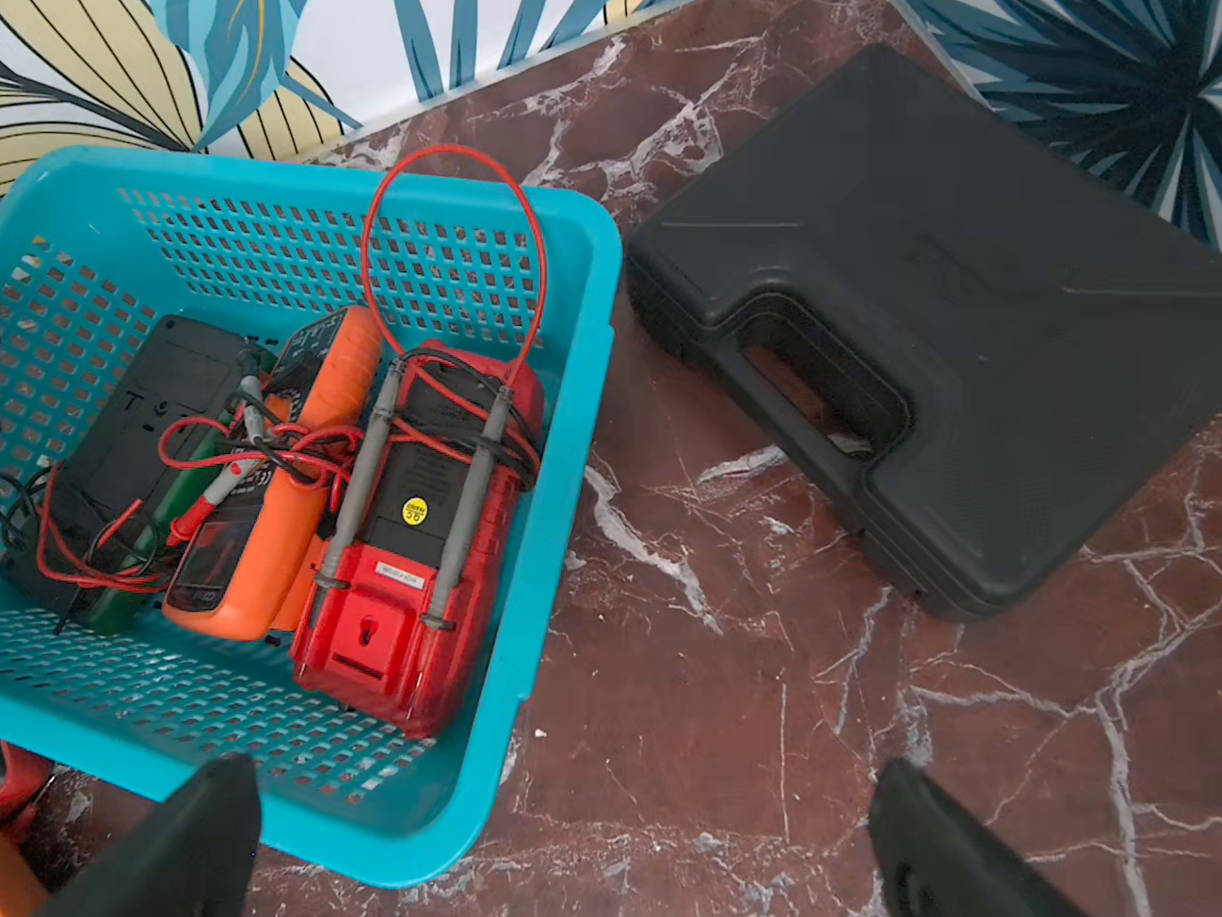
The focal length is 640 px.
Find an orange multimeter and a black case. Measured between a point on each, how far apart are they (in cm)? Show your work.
Orange multimeter: pixel (244, 572), depth ≈ 28.5 cm
Black case: pixel (1016, 329), depth ≈ 27.8 cm
Difference across the image ≈ 35.7 cm
Depth difference = 28.5 − 27.8 = 0.7 cm
Total distance = √(difference across the image² + depth difference²) = √(35.7² + 0.7²) = 35.7 cm
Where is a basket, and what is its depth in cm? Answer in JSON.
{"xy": [124, 239], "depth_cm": 39.4}
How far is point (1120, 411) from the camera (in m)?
0.259
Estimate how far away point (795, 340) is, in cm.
32.5
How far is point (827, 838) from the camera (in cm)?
27.7
